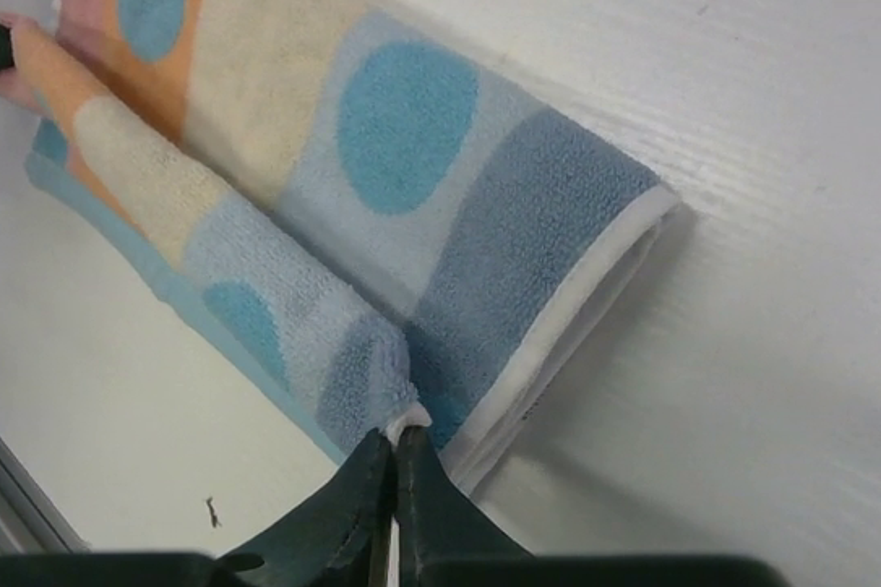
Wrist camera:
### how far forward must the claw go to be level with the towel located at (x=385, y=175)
Roughly 7.1 cm ahead of the tips.

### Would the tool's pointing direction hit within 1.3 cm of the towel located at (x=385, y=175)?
nope

